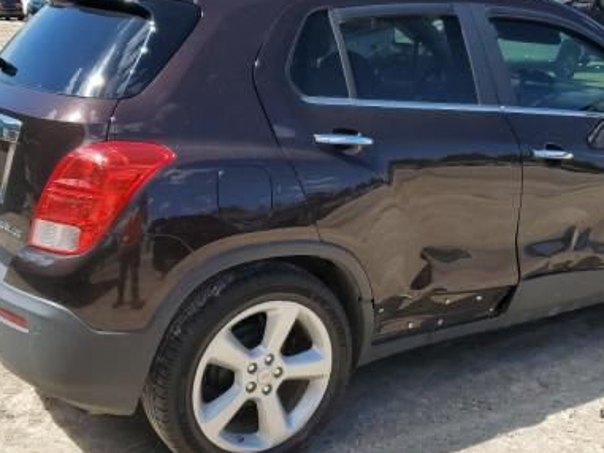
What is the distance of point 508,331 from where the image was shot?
4411mm

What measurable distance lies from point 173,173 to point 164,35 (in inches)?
19.9

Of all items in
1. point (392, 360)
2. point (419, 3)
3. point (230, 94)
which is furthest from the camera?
point (392, 360)

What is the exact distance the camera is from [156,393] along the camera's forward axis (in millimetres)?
2814

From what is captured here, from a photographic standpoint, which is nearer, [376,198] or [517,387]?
[376,198]

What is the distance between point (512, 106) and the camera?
3511 millimetres

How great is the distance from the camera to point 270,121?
9.36 feet

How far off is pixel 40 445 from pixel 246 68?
1650 mm

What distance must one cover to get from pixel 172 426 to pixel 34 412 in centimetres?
93

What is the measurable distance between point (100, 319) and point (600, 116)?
96.5 inches

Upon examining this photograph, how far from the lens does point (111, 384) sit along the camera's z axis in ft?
9.01

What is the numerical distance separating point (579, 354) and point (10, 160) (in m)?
2.86

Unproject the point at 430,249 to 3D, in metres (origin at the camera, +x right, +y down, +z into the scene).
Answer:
(0.51, 0.09, 3.28)

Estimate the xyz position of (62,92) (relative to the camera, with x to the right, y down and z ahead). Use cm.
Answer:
(-81, -45, 284)

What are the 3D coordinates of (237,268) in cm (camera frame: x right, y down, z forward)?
(-22, 14, 284)

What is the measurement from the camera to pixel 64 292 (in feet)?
8.71

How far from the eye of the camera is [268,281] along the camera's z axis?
9.37ft

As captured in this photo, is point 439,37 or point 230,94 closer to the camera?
point 230,94

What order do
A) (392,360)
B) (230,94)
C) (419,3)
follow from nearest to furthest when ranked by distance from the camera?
(230,94)
(419,3)
(392,360)

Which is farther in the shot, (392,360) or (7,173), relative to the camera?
(392,360)

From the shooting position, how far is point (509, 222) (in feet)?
11.4

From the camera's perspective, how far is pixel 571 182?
3.65 meters

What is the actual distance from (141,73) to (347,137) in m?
0.75
